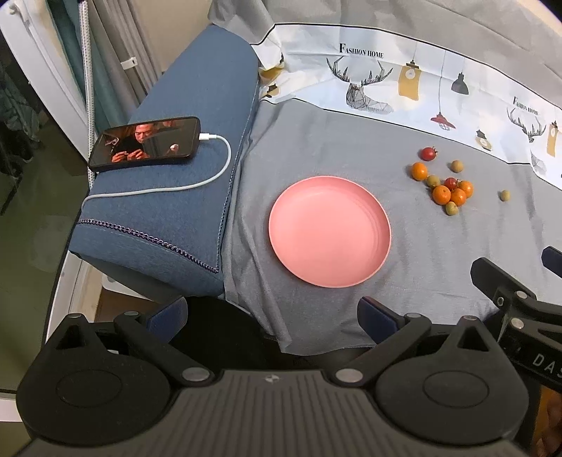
> Tell me the distance between pixel column 287, row 208 and pixel column 226, row 98. In cm, please. Digits only.
22.4
> Does pixel column 151, row 136 lie farther from the camera than pixel column 364, row 173?
No
> Give me the depth of pixel column 430, row 189. In cm, please. Digits only.
46.1
> From the camera's viewpoint, is pixel column 327, row 171 closer in than pixel column 226, row 98?
No
> what depth is pixel column 287, row 208 at
In cm, please. Digits only.
43.1
> Report the depth value at pixel column 286, row 64. In cm, please. Digits only.
60.0
> Q: distance between pixel column 151, row 136 and pixel column 286, row 64 (cm)? Digits only.
48.5
